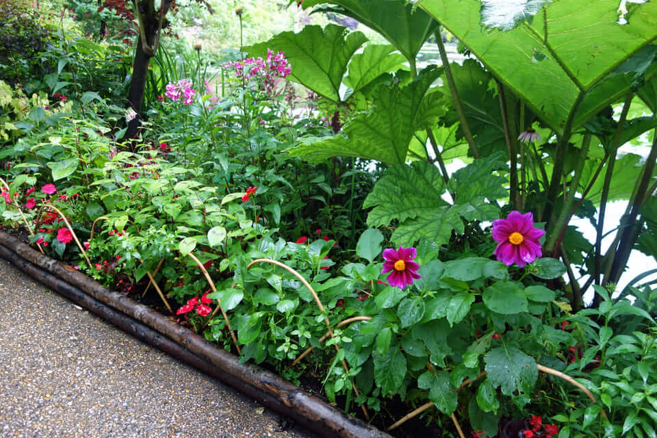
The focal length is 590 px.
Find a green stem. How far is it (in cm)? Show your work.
Position in the image: (606, 195)
Edges: (593, 304), (630, 92)
Size in the image = sqrt((630 - 593)^2 + (304 - 92)^2) = 215 px
Actual size: about 63.5 cm
Distance = focal length * actual size / size in the image = 590 * 63.5 / 215 = 174.3 cm
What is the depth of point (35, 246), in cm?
232.1
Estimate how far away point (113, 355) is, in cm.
181.8
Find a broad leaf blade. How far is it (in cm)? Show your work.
Position in the image: (315, 55)
Edges: (247, 47), (348, 61)
Size in the image = sqrt((348 - 247)^2 + (61 - 47)^2) = 102 px
Actual size: about 36.9 cm
Distance = focal length * actual size / size in the image = 590 * 36.9 / 102 = 213.4 cm
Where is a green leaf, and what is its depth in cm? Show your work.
Position in the image: (382, 124)
Edges: (311, 161), (442, 93)
Size in the image = sqrt((442 - 311)^2 + (161 - 93)^2) = 148 px
Actual size: about 43.0 cm
Distance = focal length * actual size / size in the image = 590 * 43.0 / 148 = 171.4 cm
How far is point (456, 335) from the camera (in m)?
1.41
